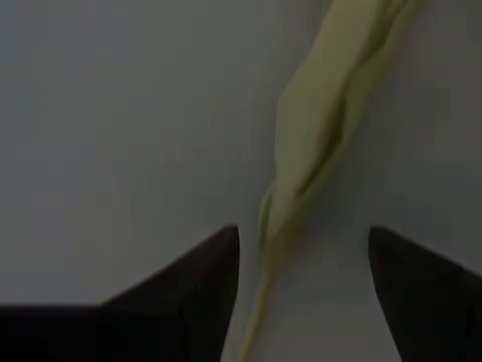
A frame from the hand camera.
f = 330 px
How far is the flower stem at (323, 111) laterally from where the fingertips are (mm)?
Right by 4 millimetres

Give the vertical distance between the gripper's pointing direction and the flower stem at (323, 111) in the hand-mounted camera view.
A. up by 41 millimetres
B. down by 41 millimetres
A

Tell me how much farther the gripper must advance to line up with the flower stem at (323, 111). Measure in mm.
7 millimetres

